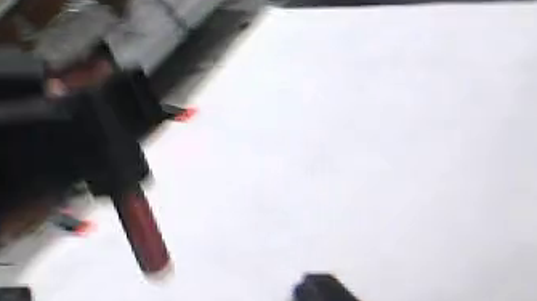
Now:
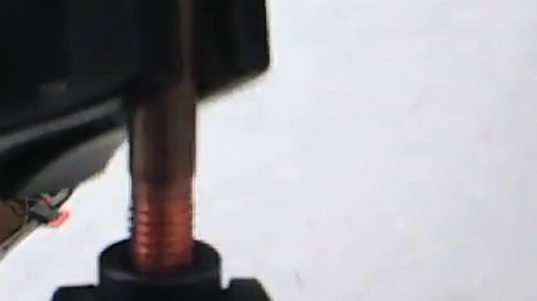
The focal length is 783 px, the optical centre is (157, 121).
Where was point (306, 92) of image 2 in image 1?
[321, 118]
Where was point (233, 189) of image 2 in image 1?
[250, 211]
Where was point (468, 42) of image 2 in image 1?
[473, 78]
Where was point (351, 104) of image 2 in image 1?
[362, 133]
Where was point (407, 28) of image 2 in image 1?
[418, 59]
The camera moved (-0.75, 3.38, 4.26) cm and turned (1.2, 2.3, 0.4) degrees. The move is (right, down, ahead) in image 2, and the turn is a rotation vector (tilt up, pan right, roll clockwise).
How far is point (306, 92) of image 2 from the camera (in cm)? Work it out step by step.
In image 1: (321, 118)
Lens distortion: small
Without the rotation = (321, 118) rotated by (-1.2, -2.3, -0.4) degrees = (288, 133)
Disparity in y = 133 - 92 = 41 px
Pixels from centre = 133 - 121 = 12 px
Depth = (focal length * move down - pixels from centre * move ahead) / disparity = (783 * 3.38 - 12 * 4.26) / 41 = (2646.54 - 51.12) / 41 = 2595.42 / 41 = 63.3 cm
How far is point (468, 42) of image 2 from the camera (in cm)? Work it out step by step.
In image 1: (473, 78)
Lens distortion: small
Without the rotation = (473, 78) rotated by (-1.2, -2.3, -0.4) degrees = (436, 93)
Disparity in y = 93 - 42 = 51 px
Pixels from centre = 93 - 121 = -28 px
Depth = (focal length * move down - pixels from centre * move ahead) / disparity = (783 * 3.38 - (-28) * 4.26) / 51 = (2646.54 - (-119.28)) / 51 = 2765.82 / 51 = 54.2 cm
